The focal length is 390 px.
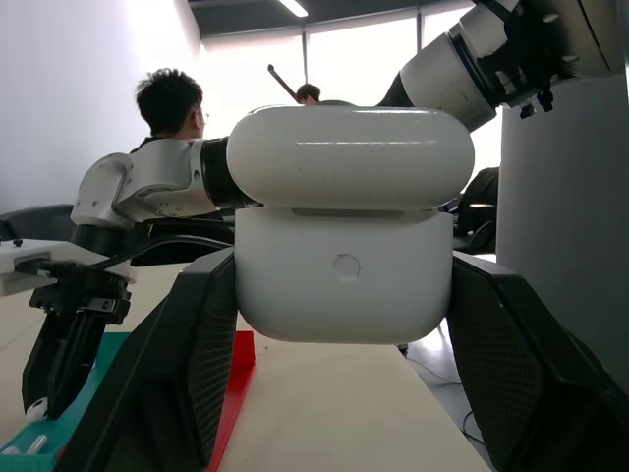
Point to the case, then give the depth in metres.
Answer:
[351, 251], 0.084 metres

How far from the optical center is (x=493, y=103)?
257mm

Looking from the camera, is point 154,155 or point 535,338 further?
point 154,155

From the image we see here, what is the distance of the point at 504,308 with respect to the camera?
0.222 ft

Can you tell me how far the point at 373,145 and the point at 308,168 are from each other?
13 mm

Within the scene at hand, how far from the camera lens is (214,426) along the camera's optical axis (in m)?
0.073

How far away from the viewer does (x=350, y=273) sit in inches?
3.33

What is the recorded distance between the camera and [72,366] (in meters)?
0.269

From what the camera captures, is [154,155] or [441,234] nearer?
[441,234]

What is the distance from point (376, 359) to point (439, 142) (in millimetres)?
379

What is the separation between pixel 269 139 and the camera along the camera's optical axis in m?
0.075

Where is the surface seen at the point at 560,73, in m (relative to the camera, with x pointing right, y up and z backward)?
(0.152, 0.103, -0.238)

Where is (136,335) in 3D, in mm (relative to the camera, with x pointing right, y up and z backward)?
(-30, -16, -64)

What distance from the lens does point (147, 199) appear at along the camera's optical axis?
0.296 metres

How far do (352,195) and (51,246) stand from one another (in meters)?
0.267

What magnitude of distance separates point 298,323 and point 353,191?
0.032 m

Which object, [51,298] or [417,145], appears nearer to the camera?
[417,145]

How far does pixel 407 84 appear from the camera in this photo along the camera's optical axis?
0.273 metres
